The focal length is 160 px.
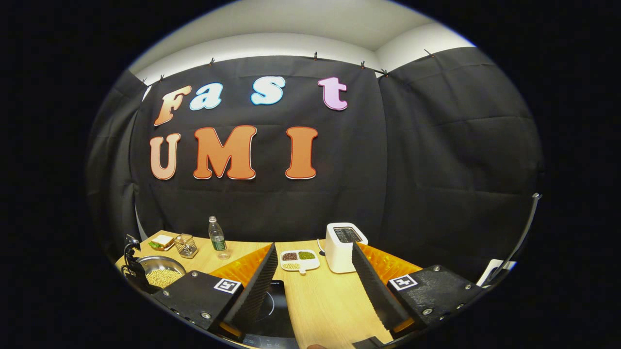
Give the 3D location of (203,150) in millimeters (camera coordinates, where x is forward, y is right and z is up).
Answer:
(630, -542, 162)

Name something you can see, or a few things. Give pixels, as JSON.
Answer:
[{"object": "pot", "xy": [162, 273]}, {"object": "cooktop", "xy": [272, 310]}]

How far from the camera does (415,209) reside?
2.164 ft

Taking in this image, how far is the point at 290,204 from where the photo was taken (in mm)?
761

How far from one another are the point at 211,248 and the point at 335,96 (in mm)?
1124

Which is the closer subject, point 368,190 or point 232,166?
point 232,166

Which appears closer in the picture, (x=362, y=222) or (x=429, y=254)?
(x=429, y=254)

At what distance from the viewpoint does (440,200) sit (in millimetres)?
536

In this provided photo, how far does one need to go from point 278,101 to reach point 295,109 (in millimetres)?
106

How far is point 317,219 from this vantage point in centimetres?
79.7

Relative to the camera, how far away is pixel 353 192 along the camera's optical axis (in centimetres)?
82.7

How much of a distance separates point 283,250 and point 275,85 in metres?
0.947

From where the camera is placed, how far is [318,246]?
647mm

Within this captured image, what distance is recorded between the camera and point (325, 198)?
79.9 centimetres

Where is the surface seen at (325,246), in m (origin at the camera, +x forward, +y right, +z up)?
(0.546, 0.056, -0.302)

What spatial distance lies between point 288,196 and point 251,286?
0.693 metres

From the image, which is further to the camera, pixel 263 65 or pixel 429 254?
pixel 263 65

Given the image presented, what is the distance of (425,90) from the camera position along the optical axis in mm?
550
